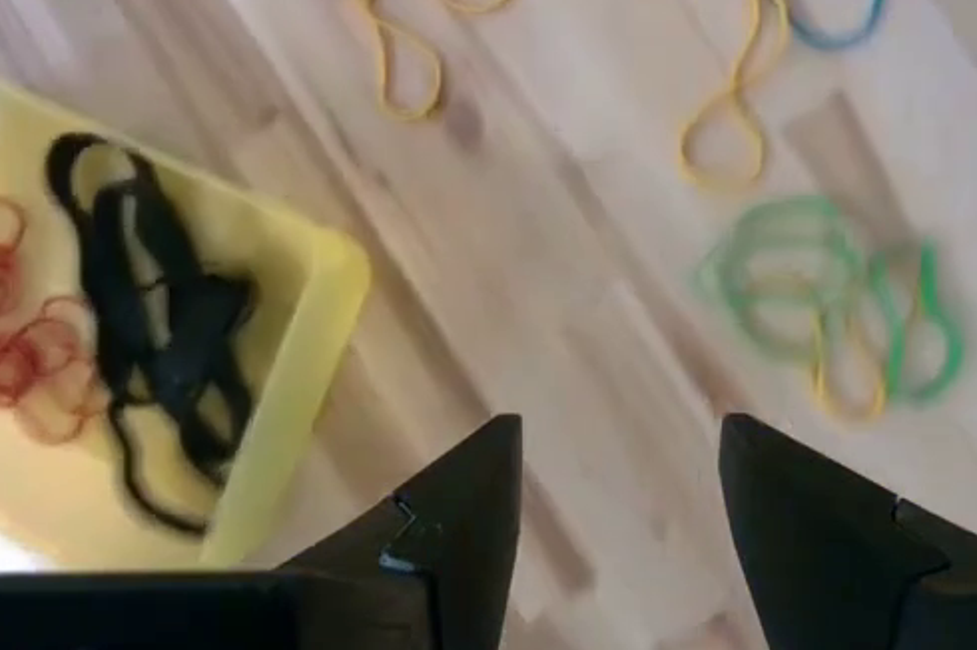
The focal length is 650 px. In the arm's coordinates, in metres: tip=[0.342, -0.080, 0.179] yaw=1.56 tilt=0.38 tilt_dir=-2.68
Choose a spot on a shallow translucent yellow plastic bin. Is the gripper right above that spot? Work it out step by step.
Shallow translucent yellow plastic bin: pixel (36, 489)
Going straight down, the gripper lands at: (673, 370)
Offset right in the image ≈ -0.347 m
Offset up in the image ≈ -0.068 m
Image right, in the arm's axes = (cos(yaw), sin(yaw)) = (cos(1.56), sin(1.56)) = (0.011, 1.000)
Image up, in the arm's axes = (-sin(yaw), cos(yaw)) = (-1.000, 0.011)
Move = offset right * image right + offset up * image up = -0.347 * (0.011, 1.000) + (-0.068) * (-1.000, 0.011) = (0.064, -0.348) m
Target = tip + move = (0.342, -0.080) + (0.064, -0.348) = (0.406, -0.428) m
Distance to move = sqrt(0.064^2 + (-0.348)^2) = 0.354 m
Lined up (within 0.02 m)? 0.354 >= 0.02, so no
